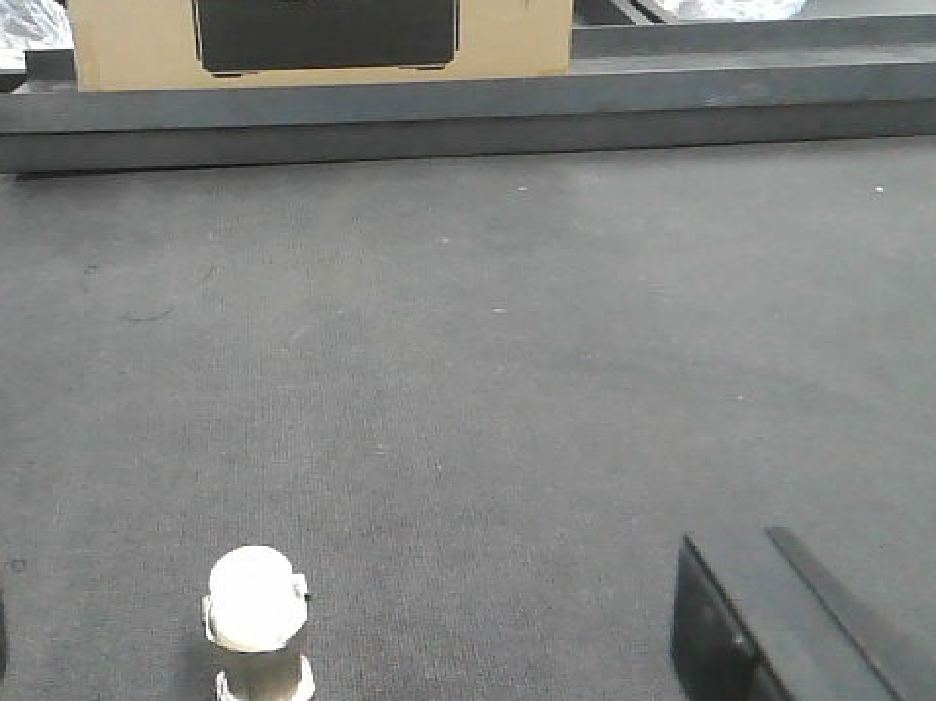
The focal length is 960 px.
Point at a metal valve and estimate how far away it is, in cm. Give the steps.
Location: (257, 602)
Edges: (215, 657), (303, 652)
Apparent span = √((303 - 215)² + (657 - 652)²) = 88 px
Actual span ≈ 3.4 cm
Depth = focal length × actual span / apparent span = 960 × 3.4 / 88 = 37.1 cm
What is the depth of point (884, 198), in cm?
86.2
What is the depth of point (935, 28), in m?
1.204
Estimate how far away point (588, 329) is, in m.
0.691
